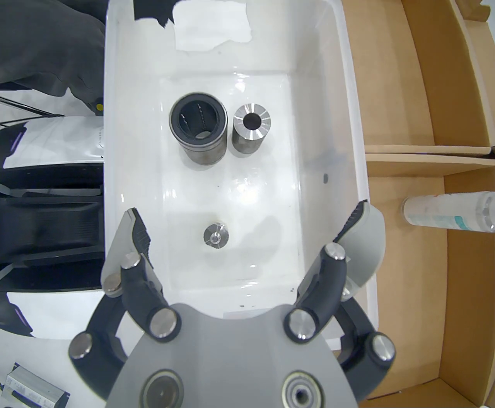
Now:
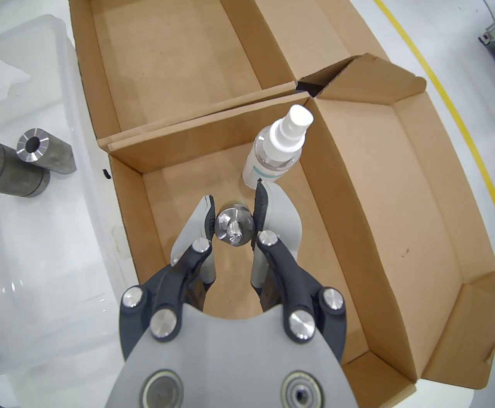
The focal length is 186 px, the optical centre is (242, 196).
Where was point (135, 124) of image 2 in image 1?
hidden
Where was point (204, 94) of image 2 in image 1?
[385, 116]
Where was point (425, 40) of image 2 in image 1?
out of view
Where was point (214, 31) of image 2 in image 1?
[402, 54]
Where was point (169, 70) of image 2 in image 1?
[358, 80]
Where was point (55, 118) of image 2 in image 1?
[239, 90]
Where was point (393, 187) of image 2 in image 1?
out of view
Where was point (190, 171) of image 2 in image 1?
hidden
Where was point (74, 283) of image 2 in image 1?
[229, 261]
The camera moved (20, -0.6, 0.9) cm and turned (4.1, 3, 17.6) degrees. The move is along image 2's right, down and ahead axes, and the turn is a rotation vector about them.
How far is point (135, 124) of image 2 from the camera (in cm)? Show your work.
In image 1: hidden, so can't triangulate
Estimated depth ≈ 24.0 cm
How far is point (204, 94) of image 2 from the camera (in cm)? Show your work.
In image 1: (385, 116)
Lens distortion: too large to triangulate
Estimated depth ≈ 25.5 cm
